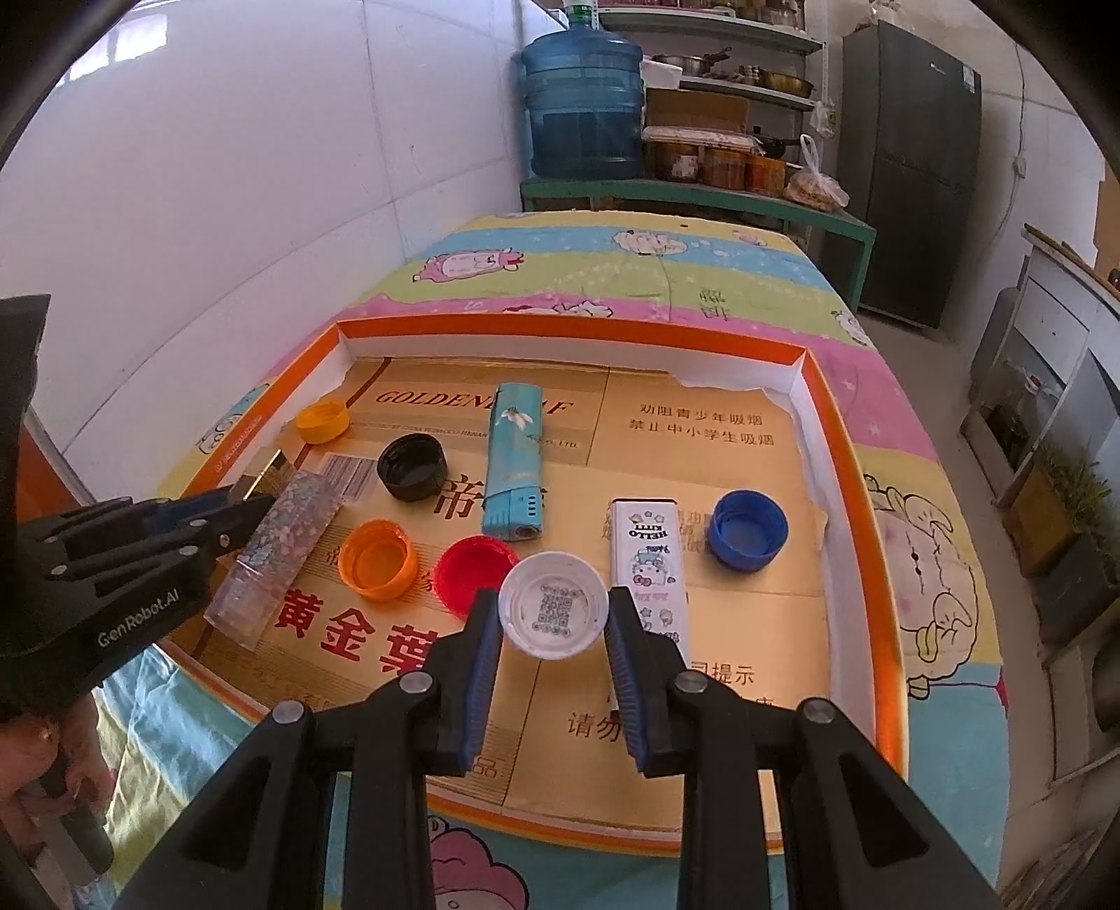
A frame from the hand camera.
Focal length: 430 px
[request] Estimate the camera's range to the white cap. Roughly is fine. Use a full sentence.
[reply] From the lens, the white cap is about 5 inches away.
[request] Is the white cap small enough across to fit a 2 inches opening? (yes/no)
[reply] yes
